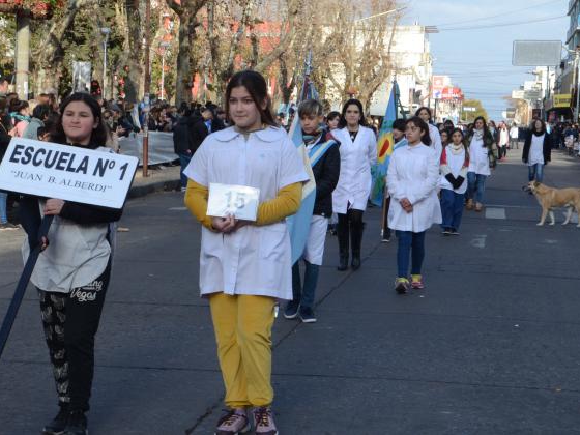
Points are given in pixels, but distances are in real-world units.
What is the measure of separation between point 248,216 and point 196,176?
429 millimetres

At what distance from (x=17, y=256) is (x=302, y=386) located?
7105 millimetres

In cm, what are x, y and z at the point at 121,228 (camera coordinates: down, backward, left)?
(16, -1650, 245)

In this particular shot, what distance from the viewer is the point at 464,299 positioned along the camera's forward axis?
34.3ft

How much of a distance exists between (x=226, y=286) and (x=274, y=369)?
1.98 meters

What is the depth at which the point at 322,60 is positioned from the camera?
6474 centimetres

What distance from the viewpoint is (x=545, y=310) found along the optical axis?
1000 centimetres

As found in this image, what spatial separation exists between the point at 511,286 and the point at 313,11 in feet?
139

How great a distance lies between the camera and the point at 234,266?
5412 millimetres

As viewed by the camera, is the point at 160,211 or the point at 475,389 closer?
the point at 475,389

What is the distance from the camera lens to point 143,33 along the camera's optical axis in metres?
44.3

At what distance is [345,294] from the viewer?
10.6m

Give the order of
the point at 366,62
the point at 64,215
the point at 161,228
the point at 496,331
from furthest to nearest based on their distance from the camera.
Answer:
the point at 366,62 → the point at 161,228 → the point at 496,331 → the point at 64,215

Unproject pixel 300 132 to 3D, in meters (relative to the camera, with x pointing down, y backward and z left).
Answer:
(-0.66, -8.78, -0.08)

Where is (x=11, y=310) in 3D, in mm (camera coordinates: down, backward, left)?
(422, -5143, 1266)

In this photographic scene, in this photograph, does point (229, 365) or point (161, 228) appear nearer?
point (229, 365)

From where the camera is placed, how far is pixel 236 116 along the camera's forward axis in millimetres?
5424

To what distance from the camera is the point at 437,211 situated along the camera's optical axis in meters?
11.1

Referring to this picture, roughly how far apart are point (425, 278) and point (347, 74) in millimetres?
59838

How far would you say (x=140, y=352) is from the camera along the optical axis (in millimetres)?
7662

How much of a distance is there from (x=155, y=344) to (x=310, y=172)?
2.41 meters

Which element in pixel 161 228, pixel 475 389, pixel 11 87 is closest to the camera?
pixel 475 389

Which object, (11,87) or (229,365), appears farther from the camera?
(11,87)
